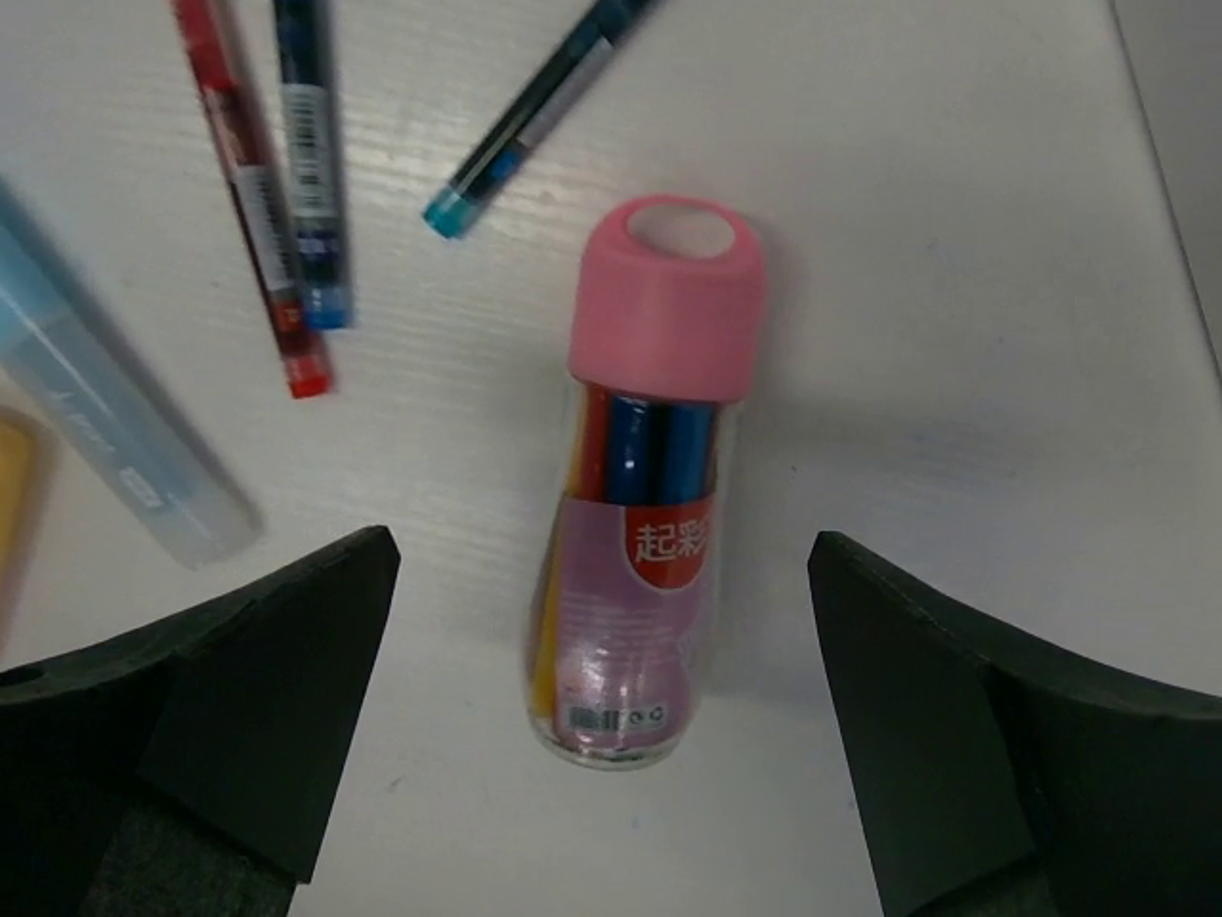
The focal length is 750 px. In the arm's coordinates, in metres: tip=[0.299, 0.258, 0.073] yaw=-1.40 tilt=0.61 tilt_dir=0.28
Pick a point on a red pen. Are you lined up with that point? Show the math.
Red pen: at (249, 191)
Spot straight below the gripper: (608, 517)
Gap right in the image ≈ -0.092 m
Gap up in the image ≈ 0.072 m
Image right, in the arm's axes = (cos(yaw), sin(yaw)) = (cos(-1.40), sin(-1.40)) = (0.170, -0.985)
Image up, in the arm's axes = (-sin(yaw), cos(yaw)) = (0.985, 0.170)
Move = gap right * image right + gap up * image up = -0.092 * (0.170, -0.985) + 0.072 * (0.985, 0.170) = (0.055, 0.103) m
Goal = tip + move = (0.299, 0.258) + (0.055, 0.103) = (0.354, 0.361) m
Distance to move = sqrt(0.055^2 + 0.103^2) = 0.117 m
Lined up (within 0.02 m)? 0.117 >= 0.02, so no
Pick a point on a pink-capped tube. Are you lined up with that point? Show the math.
Pink-capped tube: at (640, 497)
Spot straight below the gripper: (608, 517)
Gap right in the image ≈ 0.007 m
Gap up in the image ≈ 0.005 m
Image right, in the arm's axes = (cos(yaw), sin(yaw)) = (cos(-1.40), sin(-1.40)) = (0.170, -0.985)
Image up, in the arm's axes = (-sin(yaw), cos(yaw)) = (0.985, 0.170)
Move = gap right * image right + gap up * image up = 0.007 * (0.170, -0.985) + 0.005 * (0.985, 0.170) = (0.006, -0.006) m
Goal = tip + move = (0.299, 0.258) + (0.006, -0.006) = (0.305, 0.252) m
Distance to move = sqrt(0.006^2 + (-0.006)^2) = 0.008 m
Lined up (within 0.02 m)? 0.008 < 0.02, so yes
